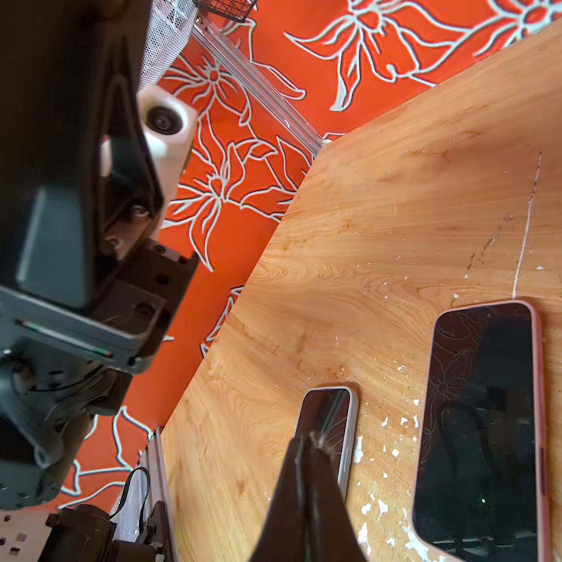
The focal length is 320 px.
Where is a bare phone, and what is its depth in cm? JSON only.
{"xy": [481, 488], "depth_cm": 18.1}
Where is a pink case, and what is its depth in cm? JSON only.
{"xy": [543, 518], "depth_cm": 15.6}
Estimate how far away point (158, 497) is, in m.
0.503
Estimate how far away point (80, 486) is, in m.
0.621
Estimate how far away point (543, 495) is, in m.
0.161
